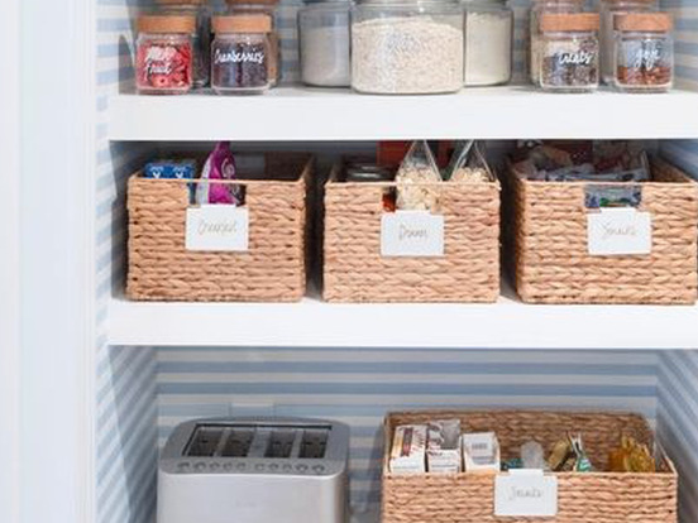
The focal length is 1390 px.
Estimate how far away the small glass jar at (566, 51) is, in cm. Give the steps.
Opposite edges: (566, 12), (566, 92)
Real size ≈ 11.5 cm
Size in the image = 92 - 12 = 80 px
Depth = focal length * real size / size in the image = 1390 * 11.5 / 80 = 199.8 cm
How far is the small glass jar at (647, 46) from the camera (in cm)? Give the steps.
Opposite edges: (643, 11), (643, 91)
Real size ≈ 11.4 cm
Size in the image = 91 - 11 = 80 px
Depth = focal length * real size / size in the image = 1390 * 11.4 / 80 = 198.1 cm
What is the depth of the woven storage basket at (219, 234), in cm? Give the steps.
Opposite edges: (126, 227), (310, 227)
Real size ≈ 25.9 cm
Size in the image = 310 - 126 = 184 px
Depth = focal length * real size / size in the image = 1390 * 25.9 / 184 = 195.7 cm
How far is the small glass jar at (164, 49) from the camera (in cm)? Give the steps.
Opposite edges: (164, 14), (164, 95)
Real size ≈ 11.4 cm
Size in the image = 95 - 14 = 81 px
Depth = focal length * real size / size in the image = 1390 * 11.4 / 81 = 195.6 cm
